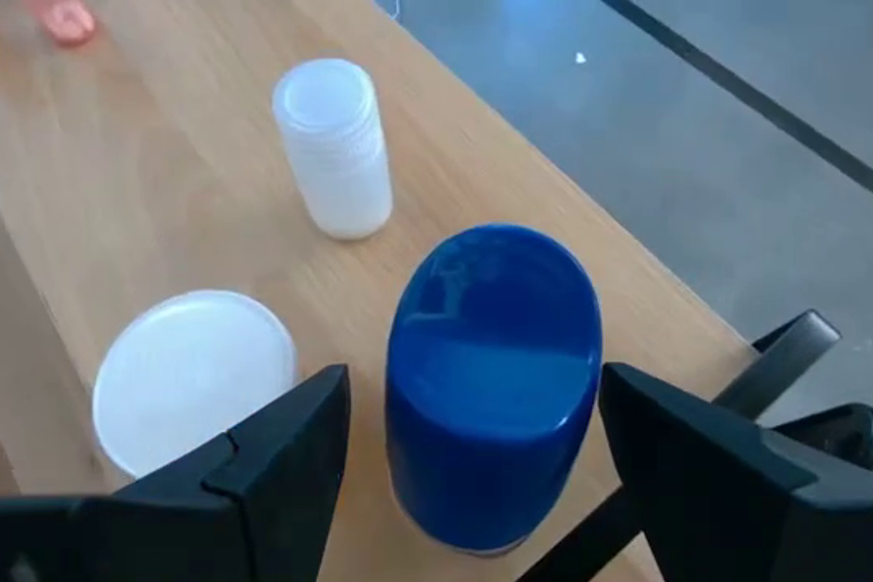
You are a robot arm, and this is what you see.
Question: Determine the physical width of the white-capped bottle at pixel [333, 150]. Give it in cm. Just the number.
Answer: 3.2

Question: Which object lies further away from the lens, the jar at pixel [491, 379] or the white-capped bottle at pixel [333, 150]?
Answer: white-capped bottle

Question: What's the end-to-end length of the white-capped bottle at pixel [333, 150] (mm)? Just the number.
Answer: 65

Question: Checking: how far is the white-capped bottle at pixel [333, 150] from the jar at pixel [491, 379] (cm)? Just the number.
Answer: 10.0

